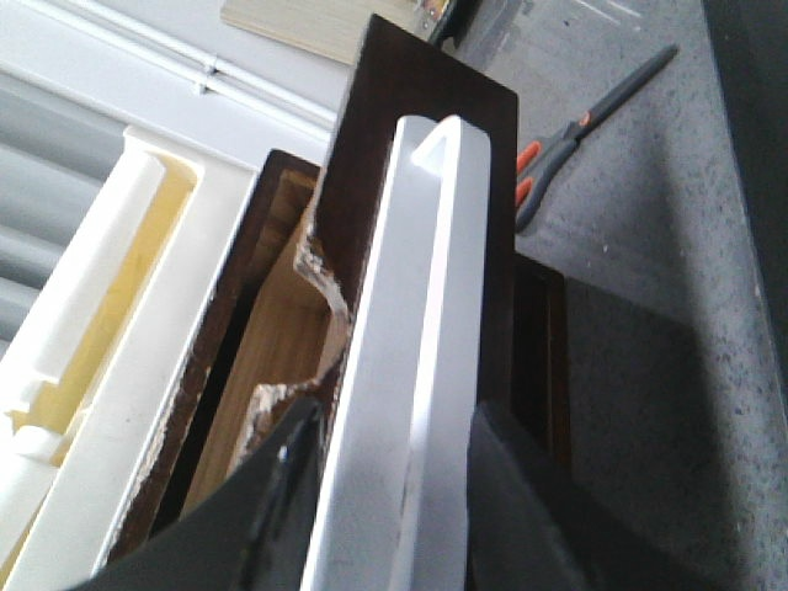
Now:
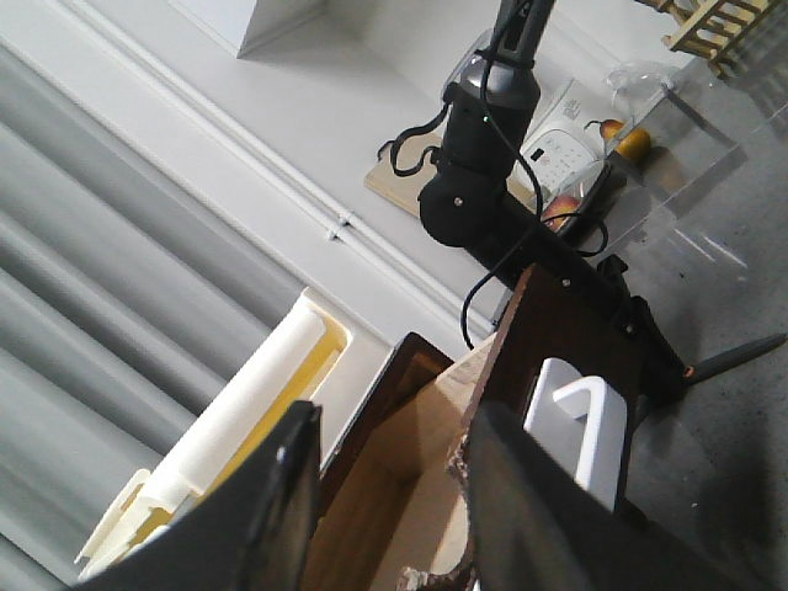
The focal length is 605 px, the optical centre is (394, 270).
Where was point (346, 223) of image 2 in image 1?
[214, 70]
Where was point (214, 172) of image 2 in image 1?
[41, 46]
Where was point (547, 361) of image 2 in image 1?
[401, 121]
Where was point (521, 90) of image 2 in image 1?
moved
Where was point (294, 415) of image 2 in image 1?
on the gripper
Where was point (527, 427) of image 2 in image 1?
[386, 200]
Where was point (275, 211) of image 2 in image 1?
[127, 75]
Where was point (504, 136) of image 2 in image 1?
moved
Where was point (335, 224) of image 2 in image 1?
[202, 75]
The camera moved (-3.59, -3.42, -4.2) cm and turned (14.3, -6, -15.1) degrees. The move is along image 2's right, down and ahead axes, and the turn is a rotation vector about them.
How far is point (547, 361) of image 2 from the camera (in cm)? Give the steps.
In image 1: (401, 121)
Lens distortion: small
With the camera's turn undone = (401, 121) rotated by (-14.3, 6, 15.1) degrees = (482, 288)
Disparity in y = 288 - 361 = -73 px
Pixels from centre = 288 - 270 = 18 px
Depth = (focal length * move down - pixels from centre * move ahead) / disparity = (605 * (-3.42) - 18 * (-4.2)) / (-73) = (-2069.1 - (-75.6)) / (-73) = -1993.5 / (-73) = 27.3 cm
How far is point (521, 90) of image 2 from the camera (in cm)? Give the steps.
In image 1: it moved, so can't triangulate
Depth ~ 40.2 cm
